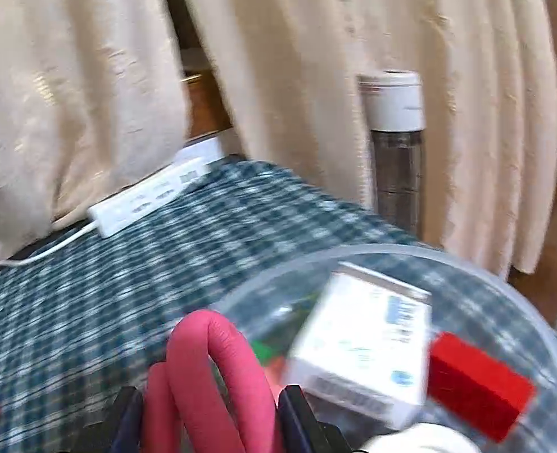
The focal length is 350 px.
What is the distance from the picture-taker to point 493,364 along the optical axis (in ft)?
0.461

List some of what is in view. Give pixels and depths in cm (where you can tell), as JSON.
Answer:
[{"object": "red block", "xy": [479, 391], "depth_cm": 13.5}, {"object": "round clear plastic bowl", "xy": [549, 358]}, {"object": "white-capped bottle", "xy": [393, 132], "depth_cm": 56.4}, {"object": "white printed carton", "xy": [366, 341], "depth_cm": 16.0}, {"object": "looped pink foam tube", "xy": [211, 414], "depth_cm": 9.6}]

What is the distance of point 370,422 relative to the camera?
0.159 metres

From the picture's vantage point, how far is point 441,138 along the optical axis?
2.419 feet

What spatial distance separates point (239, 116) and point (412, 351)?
487mm

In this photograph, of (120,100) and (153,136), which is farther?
(153,136)

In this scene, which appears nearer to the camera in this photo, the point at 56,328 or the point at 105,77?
the point at 56,328

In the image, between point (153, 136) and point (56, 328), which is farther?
point (153, 136)

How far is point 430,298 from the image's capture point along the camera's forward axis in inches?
9.09

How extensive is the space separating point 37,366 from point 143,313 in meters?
0.111

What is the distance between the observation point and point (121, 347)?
0.238 meters

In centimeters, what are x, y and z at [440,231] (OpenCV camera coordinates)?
(42.8, -0.7, 84.6)

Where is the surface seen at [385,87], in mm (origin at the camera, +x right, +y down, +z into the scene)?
(180, -231, 520)

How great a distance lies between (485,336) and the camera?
0.192 m

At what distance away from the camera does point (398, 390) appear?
0.134m

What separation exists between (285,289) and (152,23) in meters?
0.389

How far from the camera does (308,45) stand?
1.538 feet

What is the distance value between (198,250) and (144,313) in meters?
0.095
